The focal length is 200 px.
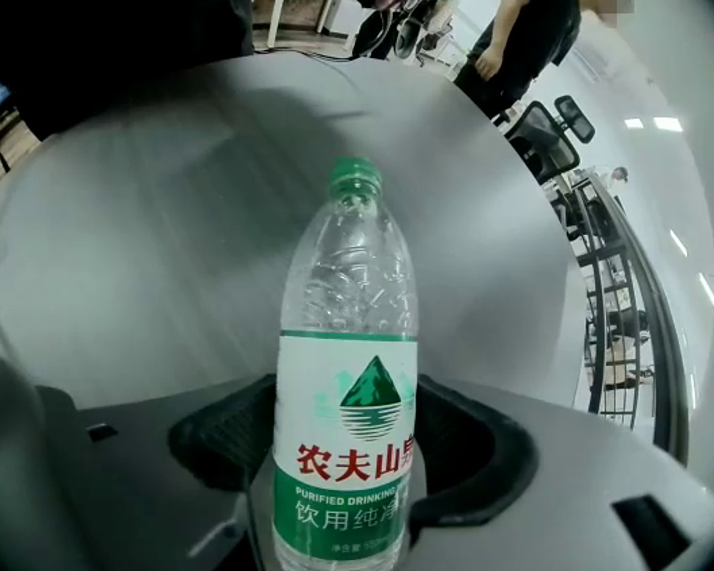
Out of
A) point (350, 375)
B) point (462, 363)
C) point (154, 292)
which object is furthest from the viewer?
point (462, 363)

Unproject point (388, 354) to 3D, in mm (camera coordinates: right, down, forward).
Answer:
(12, 26, 74)

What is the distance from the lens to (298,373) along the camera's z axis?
7.3 centimetres

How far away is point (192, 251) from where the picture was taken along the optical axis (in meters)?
0.116

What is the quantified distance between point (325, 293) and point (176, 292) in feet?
0.355

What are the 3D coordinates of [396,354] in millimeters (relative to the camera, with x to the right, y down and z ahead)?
(15, 26, 76)

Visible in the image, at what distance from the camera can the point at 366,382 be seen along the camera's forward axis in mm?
70

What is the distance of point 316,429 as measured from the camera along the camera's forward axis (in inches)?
2.59

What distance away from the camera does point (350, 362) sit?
0.070 m

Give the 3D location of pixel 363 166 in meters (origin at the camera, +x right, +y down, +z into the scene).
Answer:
(0.004, -0.064, 0.101)

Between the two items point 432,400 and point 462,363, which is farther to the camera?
point 462,363

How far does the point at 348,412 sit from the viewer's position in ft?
0.219

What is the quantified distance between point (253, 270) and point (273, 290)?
2.0cm

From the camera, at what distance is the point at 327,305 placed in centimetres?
7.9

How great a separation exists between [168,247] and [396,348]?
0.159m

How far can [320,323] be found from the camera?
0.254 feet

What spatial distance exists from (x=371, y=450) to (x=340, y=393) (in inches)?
1.01

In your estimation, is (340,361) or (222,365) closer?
(340,361)

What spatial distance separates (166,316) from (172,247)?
0.049m

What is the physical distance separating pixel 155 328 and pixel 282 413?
0.332 feet

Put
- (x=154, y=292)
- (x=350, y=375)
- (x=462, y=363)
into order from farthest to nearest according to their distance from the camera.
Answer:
(x=462, y=363), (x=154, y=292), (x=350, y=375)

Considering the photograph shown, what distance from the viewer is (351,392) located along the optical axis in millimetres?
68
